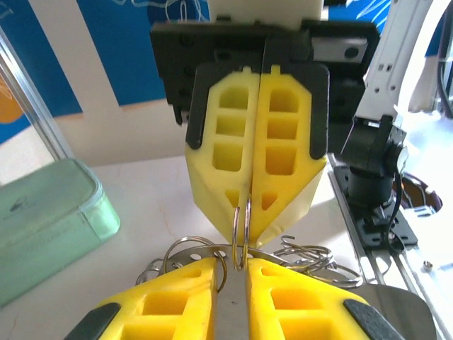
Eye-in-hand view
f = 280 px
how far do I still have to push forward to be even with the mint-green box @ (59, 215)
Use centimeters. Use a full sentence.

The gripper's remaining advance to be level with the mint-green box @ (59, 215) is 29.2 centimetres.

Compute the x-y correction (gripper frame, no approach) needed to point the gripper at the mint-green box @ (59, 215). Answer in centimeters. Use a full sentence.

The alignment correction needed for the mint-green box @ (59, 215) in the end effector's frame is 27.0 centimetres to the left and 18.3 centimetres down.

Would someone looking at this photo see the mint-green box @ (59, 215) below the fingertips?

No.

